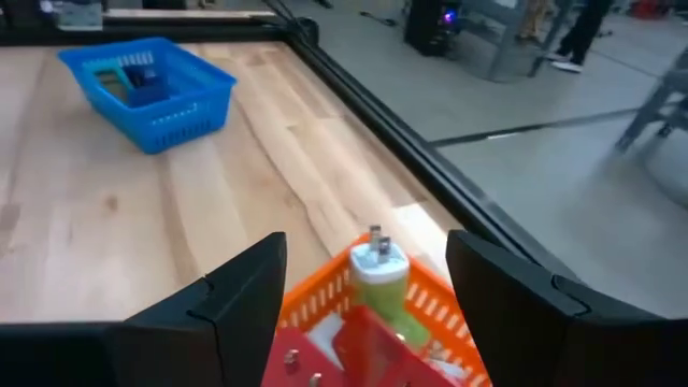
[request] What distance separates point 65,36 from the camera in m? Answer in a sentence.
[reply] The depth is 0.499 m.
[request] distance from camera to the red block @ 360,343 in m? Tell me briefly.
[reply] Approximately 0.164 m.
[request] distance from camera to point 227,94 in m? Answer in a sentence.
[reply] It's about 0.367 m away.
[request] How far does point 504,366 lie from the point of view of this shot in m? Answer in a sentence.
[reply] I'd say 0.078 m.
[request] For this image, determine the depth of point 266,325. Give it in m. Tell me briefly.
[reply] Looks like 0.085 m.
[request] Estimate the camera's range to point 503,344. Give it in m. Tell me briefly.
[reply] 0.078 m, roughly.
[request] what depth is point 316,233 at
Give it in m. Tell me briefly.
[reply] Roughly 0.296 m.
